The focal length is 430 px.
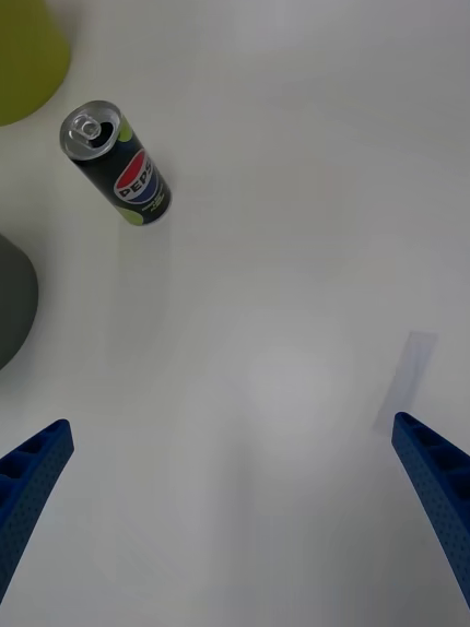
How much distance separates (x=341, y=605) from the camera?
295 millimetres

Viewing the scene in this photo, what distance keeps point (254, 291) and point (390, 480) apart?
0.179 metres

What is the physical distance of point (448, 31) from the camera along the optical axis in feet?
1.315

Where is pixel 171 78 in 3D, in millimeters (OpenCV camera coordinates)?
(-68, -251, 452)

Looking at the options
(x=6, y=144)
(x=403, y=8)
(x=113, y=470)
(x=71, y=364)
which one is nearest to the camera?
(x=113, y=470)

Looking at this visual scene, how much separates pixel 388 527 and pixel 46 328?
332 mm

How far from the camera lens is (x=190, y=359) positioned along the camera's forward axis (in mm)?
364

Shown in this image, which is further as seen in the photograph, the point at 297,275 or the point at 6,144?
the point at 6,144

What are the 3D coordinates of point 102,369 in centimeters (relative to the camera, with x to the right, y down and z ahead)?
(-11.7, 4.9, 37.9)

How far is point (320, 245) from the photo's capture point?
0.367m

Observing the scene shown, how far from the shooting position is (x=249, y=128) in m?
0.414

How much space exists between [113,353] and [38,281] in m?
0.113

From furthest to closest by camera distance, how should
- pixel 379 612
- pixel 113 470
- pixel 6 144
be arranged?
1. pixel 6 144
2. pixel 113 470
3. pixel 379 612

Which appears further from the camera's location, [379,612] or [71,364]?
[71,364]

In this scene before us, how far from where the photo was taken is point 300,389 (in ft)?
1.111

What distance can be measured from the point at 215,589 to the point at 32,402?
0.219m

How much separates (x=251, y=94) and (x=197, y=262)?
18.5 centimetres

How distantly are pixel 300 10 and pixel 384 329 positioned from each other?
0.350 meters

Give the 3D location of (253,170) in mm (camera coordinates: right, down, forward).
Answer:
(17, -134, 400)

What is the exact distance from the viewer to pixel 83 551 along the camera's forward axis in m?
0.340

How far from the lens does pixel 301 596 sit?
0.301 metres

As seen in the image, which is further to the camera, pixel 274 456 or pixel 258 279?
pixel 258 279

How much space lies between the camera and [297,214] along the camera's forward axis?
37.9 centimetres
